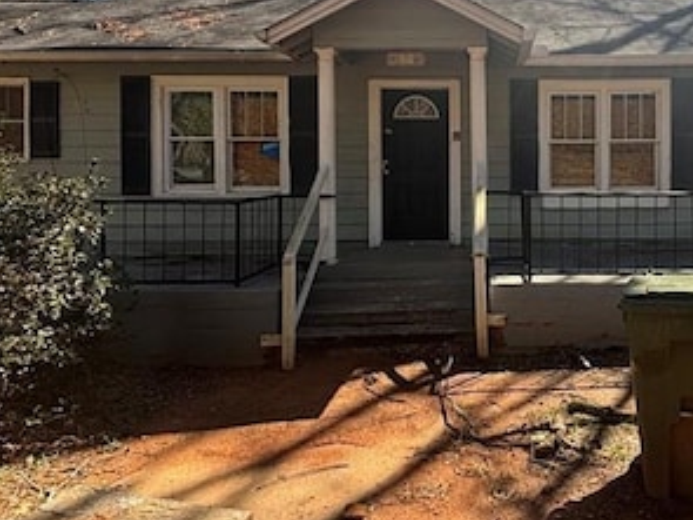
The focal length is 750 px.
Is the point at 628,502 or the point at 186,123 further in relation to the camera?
the point at 186,123

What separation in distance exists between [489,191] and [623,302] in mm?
4732

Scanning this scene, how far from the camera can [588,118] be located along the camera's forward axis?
869 centimetres

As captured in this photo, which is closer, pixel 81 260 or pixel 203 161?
pixel 81 260

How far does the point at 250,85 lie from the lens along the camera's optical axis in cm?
925

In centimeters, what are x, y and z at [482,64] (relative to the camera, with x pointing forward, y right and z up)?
(742, 140, 201)

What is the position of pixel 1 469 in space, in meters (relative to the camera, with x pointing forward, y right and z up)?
(5.17, -1.96, -1.18)

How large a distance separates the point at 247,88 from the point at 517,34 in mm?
3607

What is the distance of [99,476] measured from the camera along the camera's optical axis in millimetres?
4994

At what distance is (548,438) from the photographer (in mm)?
4760

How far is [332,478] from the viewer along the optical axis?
15.3 ft

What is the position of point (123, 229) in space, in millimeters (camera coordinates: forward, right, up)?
(9551, -2512, 423)

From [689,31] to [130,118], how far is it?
6918 mm

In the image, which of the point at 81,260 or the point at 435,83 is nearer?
the point at 81,260

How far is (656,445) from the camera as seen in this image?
146 inches

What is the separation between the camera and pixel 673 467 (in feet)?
12.2

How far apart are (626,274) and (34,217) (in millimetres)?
4961

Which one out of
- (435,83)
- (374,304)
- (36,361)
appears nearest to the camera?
(36,361)

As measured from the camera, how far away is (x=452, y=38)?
7.28 meters

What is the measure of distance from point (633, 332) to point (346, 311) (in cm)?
372

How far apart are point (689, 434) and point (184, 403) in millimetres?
3934

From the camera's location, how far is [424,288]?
752 centimetres

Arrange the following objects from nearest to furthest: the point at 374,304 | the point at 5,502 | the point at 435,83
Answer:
the point at 5,502 → the point at 374,304 → the point at 435,83
